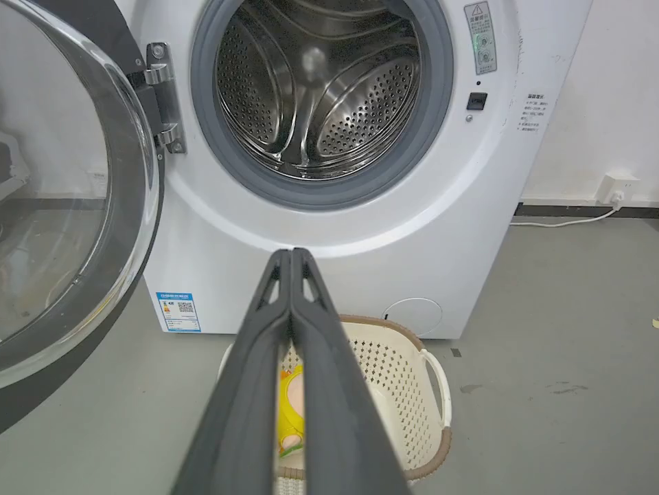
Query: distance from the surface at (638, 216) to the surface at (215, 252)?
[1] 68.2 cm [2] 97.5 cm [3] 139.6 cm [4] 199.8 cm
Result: [3]
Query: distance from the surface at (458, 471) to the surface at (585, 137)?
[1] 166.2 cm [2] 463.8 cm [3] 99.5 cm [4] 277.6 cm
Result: [3]
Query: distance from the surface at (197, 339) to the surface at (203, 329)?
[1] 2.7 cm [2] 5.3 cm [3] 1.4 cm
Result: [2]
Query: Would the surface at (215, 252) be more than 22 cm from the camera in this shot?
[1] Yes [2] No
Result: [1]
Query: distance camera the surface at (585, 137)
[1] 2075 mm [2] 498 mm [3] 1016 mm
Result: [3]
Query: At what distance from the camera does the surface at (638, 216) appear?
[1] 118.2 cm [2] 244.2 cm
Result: [1]
